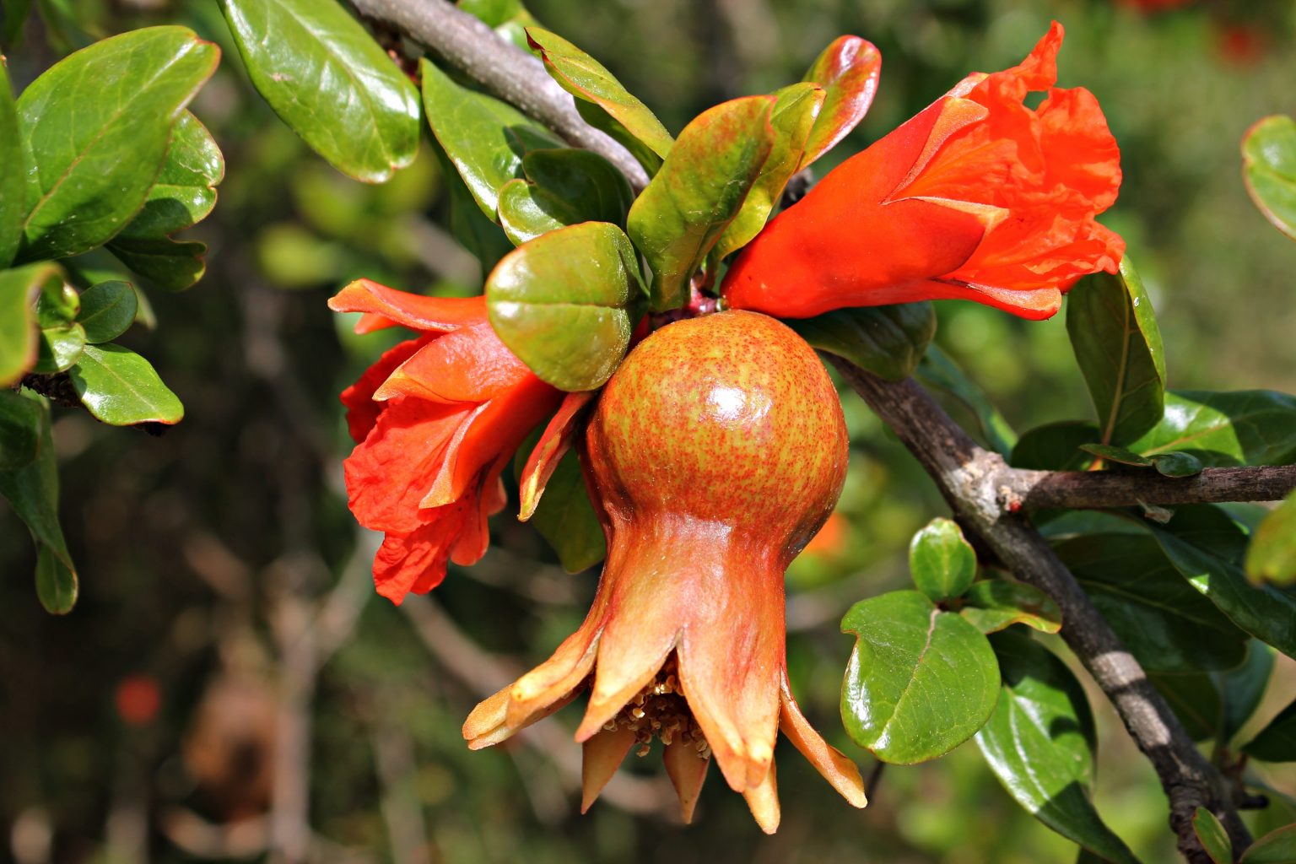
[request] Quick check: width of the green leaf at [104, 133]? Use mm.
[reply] roughly 18 mm
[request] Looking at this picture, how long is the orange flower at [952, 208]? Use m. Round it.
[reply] roughly 0.05 m
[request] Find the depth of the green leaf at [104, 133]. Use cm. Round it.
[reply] roughly 18 cm
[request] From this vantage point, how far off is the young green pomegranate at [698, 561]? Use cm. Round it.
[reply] roughly 18 cm
